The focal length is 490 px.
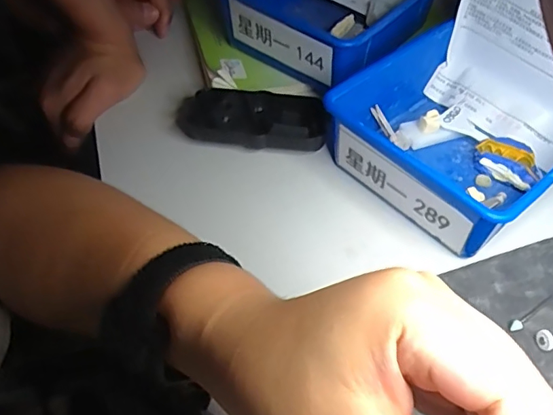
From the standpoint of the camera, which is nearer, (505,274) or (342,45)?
(505,274)

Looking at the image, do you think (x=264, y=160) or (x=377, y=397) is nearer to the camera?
(x=377, y=397)

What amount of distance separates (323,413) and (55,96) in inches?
14.50

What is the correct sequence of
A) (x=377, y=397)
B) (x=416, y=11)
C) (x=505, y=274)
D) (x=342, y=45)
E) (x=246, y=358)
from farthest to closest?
1. (x=416, y=11)
2. (x=342, y=45)
3. (x=505, y=274)
4. (x=246, y=358)
5. (x=377, y=397)

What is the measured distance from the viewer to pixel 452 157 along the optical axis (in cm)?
39.7

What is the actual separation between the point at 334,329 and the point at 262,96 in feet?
0.967

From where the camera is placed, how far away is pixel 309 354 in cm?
15.3

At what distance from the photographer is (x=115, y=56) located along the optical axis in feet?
1.419

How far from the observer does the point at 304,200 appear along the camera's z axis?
1.393ft

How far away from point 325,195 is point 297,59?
119 millimetres

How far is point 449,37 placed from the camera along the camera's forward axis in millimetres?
418

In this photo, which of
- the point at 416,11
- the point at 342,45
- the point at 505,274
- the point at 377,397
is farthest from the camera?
the point at 416,11

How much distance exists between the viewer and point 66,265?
0.814ft

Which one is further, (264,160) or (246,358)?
(264,160)

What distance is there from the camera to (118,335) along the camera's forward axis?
0.215m

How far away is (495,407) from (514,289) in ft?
0.706

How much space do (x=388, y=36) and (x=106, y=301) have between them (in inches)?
12.30

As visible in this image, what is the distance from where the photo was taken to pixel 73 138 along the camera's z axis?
0.434m

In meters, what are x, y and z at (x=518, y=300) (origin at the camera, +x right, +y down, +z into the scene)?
(0.161, 0.062, 0.315)

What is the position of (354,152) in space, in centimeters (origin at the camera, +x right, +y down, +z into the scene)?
(5.8, -4.0, 36.2)

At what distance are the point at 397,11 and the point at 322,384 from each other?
13.61 inches

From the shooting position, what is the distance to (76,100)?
41.8 centimetres

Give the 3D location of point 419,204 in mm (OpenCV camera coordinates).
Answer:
(99, -2, 335)
